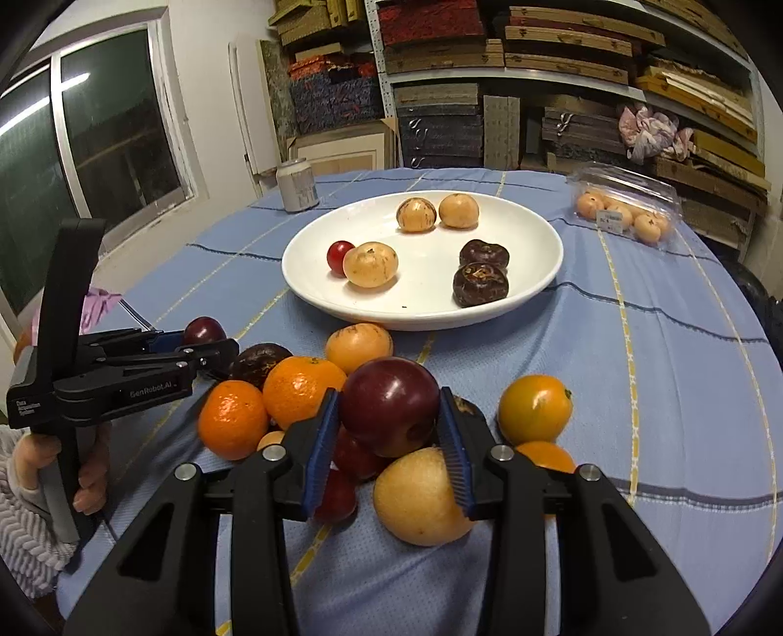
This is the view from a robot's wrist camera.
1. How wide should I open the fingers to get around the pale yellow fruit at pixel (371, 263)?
4 centimetres
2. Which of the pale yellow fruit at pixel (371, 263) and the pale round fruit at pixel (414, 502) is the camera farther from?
the pale yellow fruit
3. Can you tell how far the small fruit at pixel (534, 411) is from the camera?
12 centimetres
